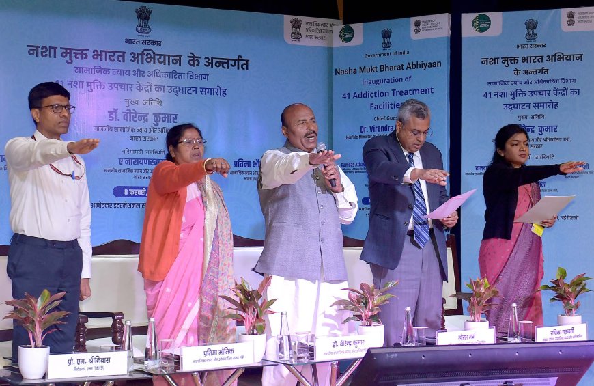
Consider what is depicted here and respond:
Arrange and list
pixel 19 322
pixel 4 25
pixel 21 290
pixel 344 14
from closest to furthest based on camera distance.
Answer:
pixel 19 322, pixel 21 290, pixel 4 25, pixel 344 14

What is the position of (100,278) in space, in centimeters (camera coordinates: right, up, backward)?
(-123, -53, -455)

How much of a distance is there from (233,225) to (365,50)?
5.62 feet

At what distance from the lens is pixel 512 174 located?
4496mm

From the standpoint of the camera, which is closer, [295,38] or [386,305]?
[386,305]

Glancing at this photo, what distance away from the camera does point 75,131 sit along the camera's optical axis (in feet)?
16.9

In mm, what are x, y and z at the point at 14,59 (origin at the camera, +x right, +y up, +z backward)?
(-1926, 913, -4953)

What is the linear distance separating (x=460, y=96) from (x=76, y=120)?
285cm

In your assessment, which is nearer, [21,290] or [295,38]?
[21,290]

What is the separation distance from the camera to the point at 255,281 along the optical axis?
504 cm

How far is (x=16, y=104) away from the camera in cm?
495

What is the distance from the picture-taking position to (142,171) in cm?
532

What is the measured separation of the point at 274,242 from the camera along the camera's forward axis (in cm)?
329

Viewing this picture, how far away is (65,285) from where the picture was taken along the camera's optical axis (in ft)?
10.9

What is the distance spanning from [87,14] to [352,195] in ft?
9.09

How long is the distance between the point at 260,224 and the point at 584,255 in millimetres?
2410

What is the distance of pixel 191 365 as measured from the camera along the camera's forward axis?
2.34 metres

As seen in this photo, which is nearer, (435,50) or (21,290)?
(21,290)

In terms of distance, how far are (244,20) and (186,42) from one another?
0.49 meters

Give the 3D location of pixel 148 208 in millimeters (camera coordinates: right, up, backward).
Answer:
(-713, -72, -3484)

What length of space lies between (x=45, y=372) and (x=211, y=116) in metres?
3.49

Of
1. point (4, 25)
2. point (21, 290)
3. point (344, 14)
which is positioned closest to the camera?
point (21, 290)

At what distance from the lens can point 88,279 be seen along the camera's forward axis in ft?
11.8
